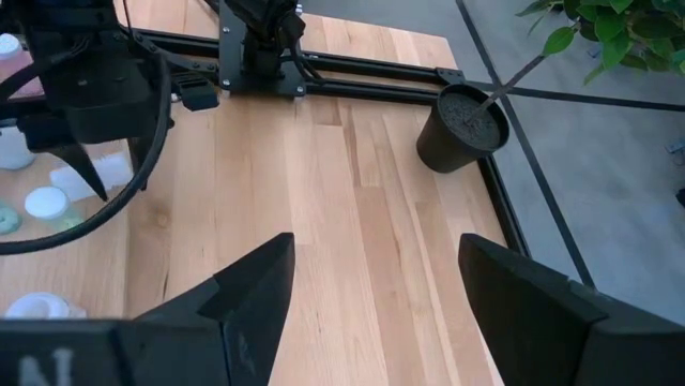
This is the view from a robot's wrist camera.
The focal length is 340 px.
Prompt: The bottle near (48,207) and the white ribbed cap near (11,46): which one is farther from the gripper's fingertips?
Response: the white ribbed cap

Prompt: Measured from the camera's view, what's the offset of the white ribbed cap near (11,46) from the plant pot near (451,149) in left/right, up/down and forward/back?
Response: left 47.9 cm; up 7.8 cm; back 17.6 cm

